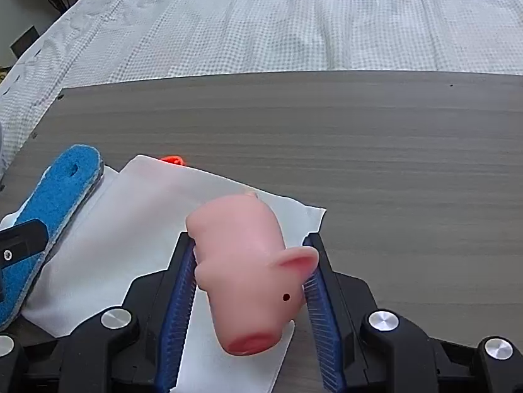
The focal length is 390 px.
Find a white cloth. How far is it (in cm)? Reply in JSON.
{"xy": [125, 233], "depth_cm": 19.3}
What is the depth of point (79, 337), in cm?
6.7
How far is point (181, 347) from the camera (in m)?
0.084
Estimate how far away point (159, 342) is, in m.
0.072
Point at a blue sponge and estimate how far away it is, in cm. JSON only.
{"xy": [76, 173], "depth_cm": 23.9}
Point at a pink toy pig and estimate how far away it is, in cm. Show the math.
Pixel: (251, 278)
Opposite edges: (202, 289), (313, 247)
Apparent size = √((313 - 202)² + (289 - 247)²) = 119 px
Actual size ≈ 3.2 cm
Depth = focal length × actual size / apparent size = 390 × 3.2 / 119 = 10.5 cm
